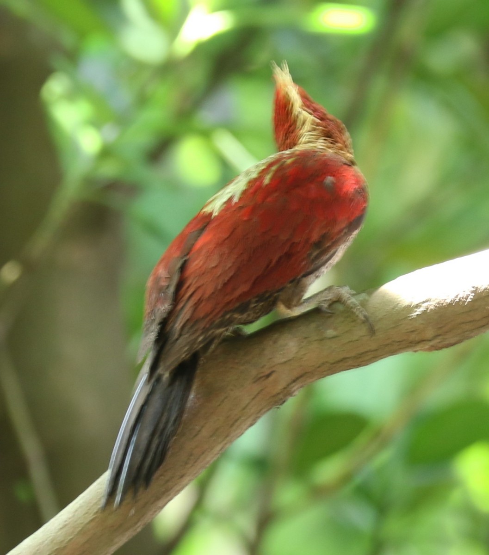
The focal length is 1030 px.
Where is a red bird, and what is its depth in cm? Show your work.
Location: (240, 270)
Opposite edges: (103, 503), (337, 120)
Size in pixels = √((337 - 103)² + (503 - 120)²) = 449 px
True size ≈ 19.8 cm
Distance = focal length × true size / size in pixels = 1030 × 19.8 / 449 = 45.4 cm
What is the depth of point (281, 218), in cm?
45.6
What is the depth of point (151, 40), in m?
0.640
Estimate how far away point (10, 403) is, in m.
0.650
